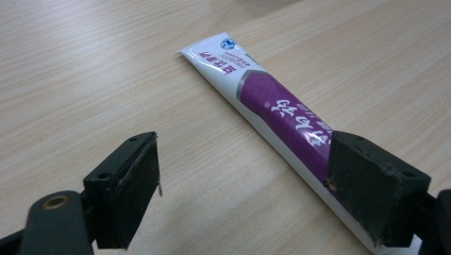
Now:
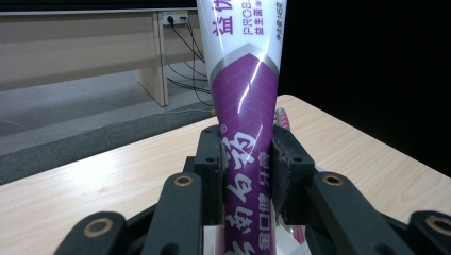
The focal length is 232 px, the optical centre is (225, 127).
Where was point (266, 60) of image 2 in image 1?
moved
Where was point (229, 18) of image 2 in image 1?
moved
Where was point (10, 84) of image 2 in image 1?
out of view
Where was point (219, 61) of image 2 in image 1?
moved
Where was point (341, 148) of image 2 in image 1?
out of view
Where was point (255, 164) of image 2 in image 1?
moved
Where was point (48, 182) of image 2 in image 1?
out of view
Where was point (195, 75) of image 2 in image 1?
out of view
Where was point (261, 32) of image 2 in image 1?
moved
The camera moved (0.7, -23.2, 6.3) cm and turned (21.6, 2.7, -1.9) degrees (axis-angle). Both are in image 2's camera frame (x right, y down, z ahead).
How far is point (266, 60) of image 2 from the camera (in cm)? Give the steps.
Same point in image 1: it moved, so can't triangulate
Depth by eye: about 9.2 cm
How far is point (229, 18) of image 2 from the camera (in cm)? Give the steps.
Same point in image 1: it moved, so can't triangulate
Depth by eye: about 9.1 cm
